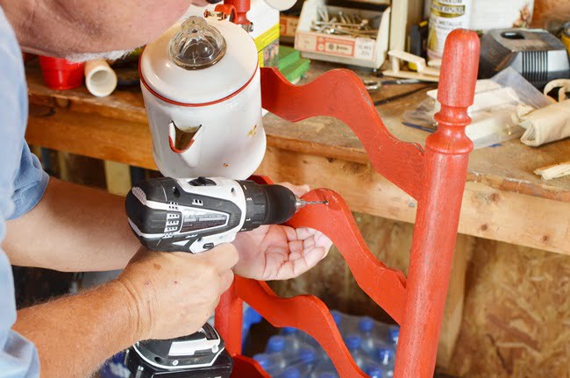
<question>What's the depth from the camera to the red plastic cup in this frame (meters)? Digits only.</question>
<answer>1.83</answer>
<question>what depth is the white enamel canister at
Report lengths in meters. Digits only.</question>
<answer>1.36</answer>
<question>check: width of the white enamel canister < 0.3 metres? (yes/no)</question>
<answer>Yes</answer>
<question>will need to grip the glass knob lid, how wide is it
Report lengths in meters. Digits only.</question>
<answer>0.06</answer>
